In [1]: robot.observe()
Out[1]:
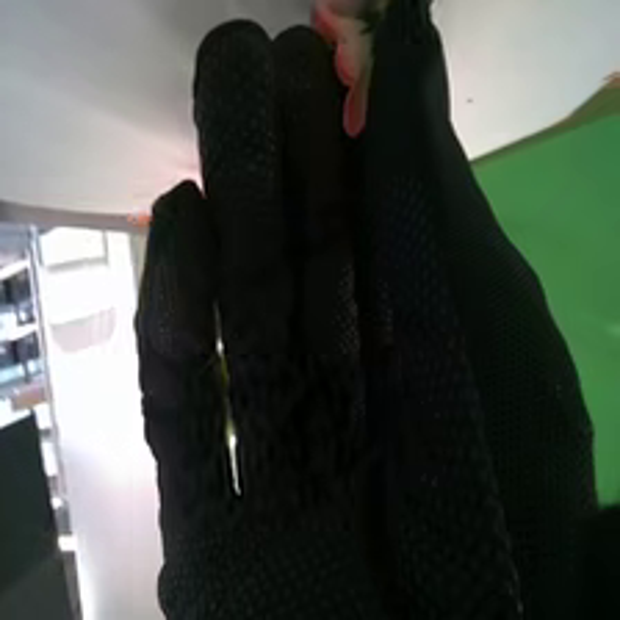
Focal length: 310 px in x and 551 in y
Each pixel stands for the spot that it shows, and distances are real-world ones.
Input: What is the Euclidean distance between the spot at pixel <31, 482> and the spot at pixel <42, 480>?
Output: roughly 1.6 centimeters
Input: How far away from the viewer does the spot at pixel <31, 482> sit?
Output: The depth is 56.7 centimeters.
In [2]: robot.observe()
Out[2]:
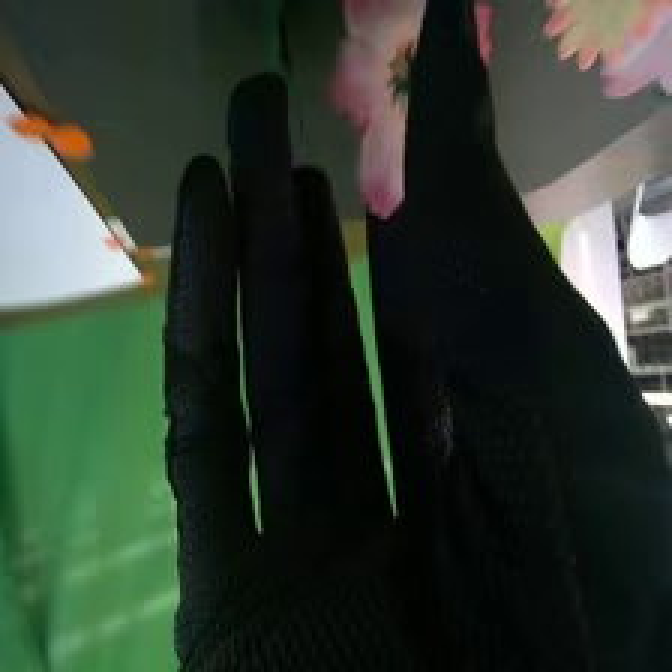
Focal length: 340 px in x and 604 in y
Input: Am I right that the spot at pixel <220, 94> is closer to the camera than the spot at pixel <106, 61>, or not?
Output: no
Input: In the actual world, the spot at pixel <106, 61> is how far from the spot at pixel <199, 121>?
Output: They're about 4.3 centimeters apart.
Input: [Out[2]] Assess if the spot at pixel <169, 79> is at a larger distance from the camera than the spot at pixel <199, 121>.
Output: no
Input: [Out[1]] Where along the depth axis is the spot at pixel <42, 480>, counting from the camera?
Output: The depth is 58.2 centimeters.
